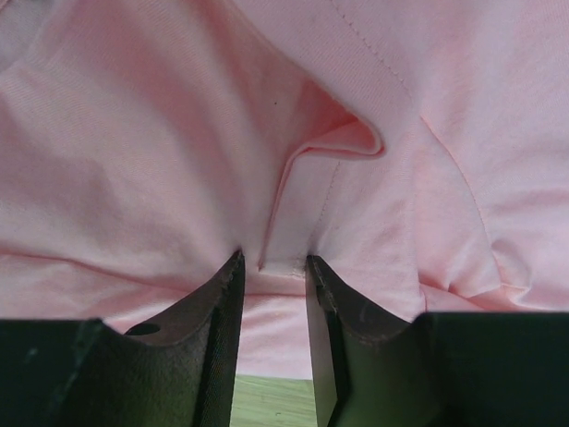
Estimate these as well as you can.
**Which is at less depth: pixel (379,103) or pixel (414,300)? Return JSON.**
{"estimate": "pixel (379,103)"}

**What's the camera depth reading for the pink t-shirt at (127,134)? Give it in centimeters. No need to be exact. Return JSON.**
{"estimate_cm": 11}

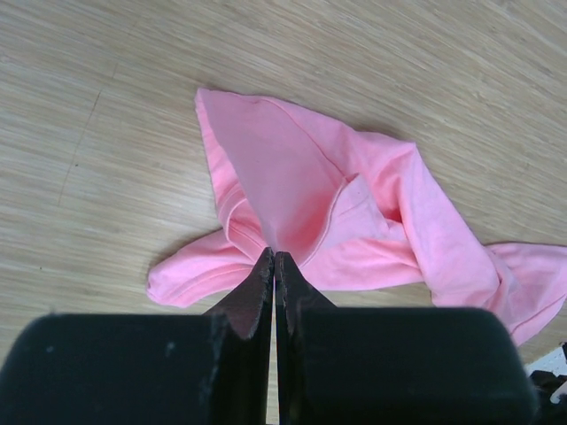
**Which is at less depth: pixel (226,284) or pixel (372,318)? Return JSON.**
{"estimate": "pixel (372,318)"}

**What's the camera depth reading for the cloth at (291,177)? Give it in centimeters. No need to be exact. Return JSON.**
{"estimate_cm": 30}

